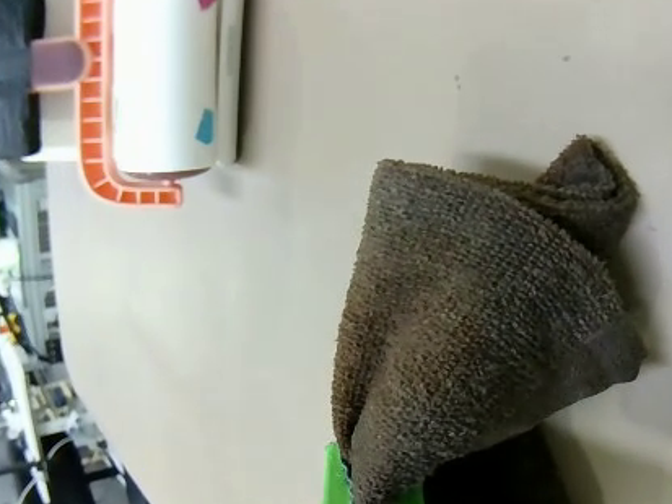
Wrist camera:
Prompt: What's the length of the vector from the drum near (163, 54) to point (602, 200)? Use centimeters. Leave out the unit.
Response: 18.2

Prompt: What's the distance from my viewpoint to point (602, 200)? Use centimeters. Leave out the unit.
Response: 13.2

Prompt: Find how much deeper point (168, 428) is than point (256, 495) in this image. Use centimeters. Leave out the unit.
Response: 10.1

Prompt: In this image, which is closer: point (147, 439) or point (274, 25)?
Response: point (274, 25)

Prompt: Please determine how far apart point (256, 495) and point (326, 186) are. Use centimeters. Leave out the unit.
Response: 18.5

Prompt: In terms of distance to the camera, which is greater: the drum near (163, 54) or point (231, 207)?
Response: point (231, 207)

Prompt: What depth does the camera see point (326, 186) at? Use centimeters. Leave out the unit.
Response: 22.6

